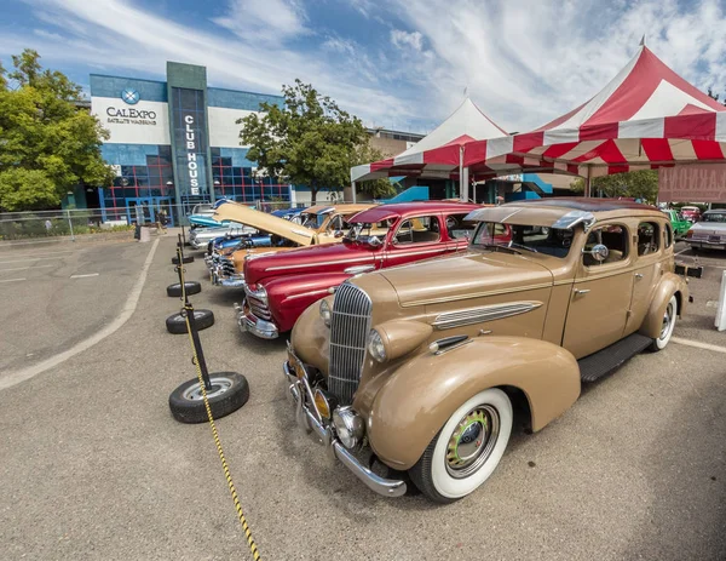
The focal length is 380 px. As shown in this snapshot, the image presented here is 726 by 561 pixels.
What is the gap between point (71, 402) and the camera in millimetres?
3857

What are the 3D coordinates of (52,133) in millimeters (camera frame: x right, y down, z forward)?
(-17807, -8400, 21859)

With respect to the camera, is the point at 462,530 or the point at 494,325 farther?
the point at 494,325

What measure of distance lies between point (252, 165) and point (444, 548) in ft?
116

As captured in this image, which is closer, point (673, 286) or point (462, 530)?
point (462, 530)

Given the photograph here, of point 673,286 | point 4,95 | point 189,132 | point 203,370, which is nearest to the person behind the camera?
point 203,370

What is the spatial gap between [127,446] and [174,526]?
1143mm

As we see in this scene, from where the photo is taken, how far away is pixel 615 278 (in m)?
3.55

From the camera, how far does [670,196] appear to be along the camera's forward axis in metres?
12.6

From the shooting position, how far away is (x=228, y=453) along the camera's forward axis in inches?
117

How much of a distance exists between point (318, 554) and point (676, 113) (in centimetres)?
984

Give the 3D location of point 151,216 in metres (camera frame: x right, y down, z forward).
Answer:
(-16.55, -5.03, 29.86)

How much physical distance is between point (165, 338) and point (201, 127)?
30.5 meters

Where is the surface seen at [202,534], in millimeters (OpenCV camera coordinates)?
(-948, 1502, 2252)

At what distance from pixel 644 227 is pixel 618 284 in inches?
38.9

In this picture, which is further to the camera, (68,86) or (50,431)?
(68,86)

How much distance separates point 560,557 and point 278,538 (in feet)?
5.12

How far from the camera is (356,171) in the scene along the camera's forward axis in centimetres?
1427

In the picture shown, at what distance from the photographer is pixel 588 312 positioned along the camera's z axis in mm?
3387

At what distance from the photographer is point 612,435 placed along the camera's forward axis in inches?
120

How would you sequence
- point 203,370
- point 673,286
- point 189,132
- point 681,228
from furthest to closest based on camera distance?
point 189,132
point 681,228
point 673,286
point 203,370

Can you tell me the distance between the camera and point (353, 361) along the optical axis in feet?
8.83

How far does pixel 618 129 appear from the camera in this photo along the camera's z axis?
23.1 feet
